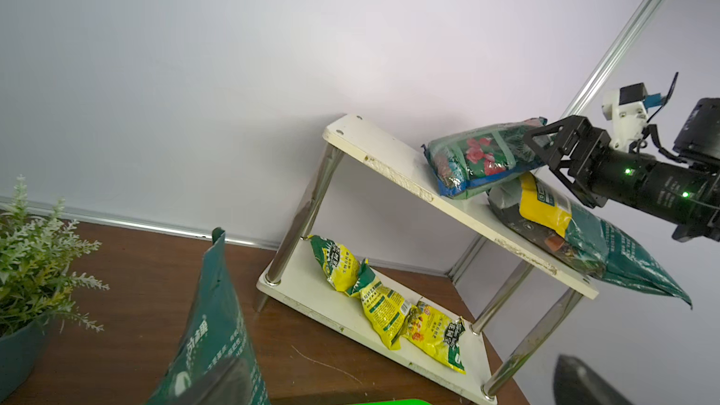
> Should the end effector go left or right so it's aligned with the potted plant at pixel x=34, y=257?
Left
> With 38 cm more along my pointing direction, would I still be short of the potted plant at pixel x=34, y=257? True or false?
False
